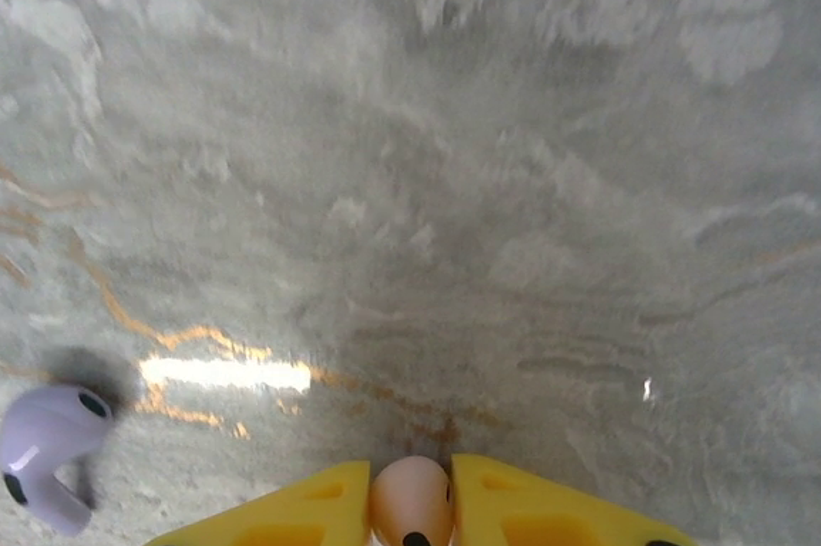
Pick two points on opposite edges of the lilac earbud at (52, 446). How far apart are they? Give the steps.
True size: about 2.4 cm
Endpoints: (34, 515), (69, 384)
Apparent size = sqrt((69 - 34)^2 + (515 - 384)^2) = 136 px
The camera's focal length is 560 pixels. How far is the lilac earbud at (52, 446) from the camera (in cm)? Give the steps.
Distance from the camera = focal length * true size / apparent size = 560 * 2.4 / 136 = 9.9 cm
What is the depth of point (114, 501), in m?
0.106
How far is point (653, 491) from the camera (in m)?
0.090
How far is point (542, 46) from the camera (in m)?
0.072
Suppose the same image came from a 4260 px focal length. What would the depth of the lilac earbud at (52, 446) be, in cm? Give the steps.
Distance from the camera = focal length * true size / apparent size = 4260 * 2.4 / 136 = 75.2 cm
